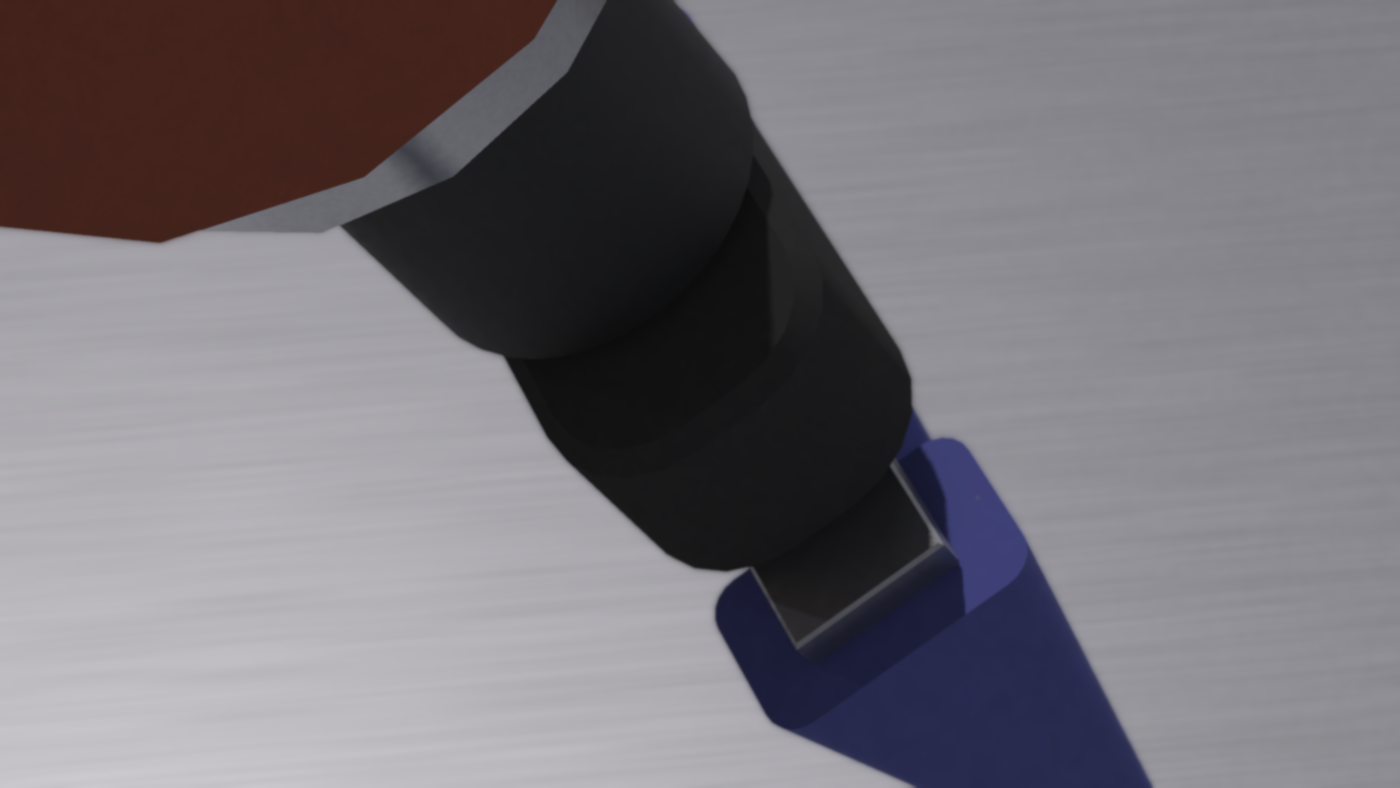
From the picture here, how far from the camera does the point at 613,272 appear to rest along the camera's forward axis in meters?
0.431

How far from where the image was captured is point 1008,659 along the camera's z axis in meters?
0.464

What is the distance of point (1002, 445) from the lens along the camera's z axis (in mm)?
1055

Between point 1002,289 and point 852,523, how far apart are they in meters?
0.672

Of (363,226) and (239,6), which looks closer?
(239,6)

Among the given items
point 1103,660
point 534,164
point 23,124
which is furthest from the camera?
point 1103,660

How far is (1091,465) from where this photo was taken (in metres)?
1.046

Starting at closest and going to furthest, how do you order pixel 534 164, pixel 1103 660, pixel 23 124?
1. pixel 23 124
2. pixel 534 164
3. pixel 1103 660

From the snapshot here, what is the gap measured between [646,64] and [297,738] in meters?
0.560

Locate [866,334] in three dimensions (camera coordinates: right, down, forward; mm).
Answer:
(21, -7, 446)

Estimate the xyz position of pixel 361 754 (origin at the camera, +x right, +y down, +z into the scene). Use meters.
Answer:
(-0.089, 0.095, 0.950)

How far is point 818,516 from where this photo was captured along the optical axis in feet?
1.481

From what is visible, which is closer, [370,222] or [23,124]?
[23,124]

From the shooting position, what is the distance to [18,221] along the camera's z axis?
337 millimetres

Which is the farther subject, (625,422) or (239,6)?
(625,422)

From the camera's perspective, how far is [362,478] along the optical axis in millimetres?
1048

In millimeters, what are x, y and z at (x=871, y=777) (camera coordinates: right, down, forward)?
(45, 100, 939)

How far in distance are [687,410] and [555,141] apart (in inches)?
1.58

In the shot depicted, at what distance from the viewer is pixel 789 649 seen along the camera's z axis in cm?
45.7

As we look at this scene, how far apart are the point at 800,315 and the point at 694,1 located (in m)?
0.847

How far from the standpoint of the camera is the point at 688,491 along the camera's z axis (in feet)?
1.440

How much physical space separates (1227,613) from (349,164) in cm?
66.7

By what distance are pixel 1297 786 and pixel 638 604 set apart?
189 millimetres
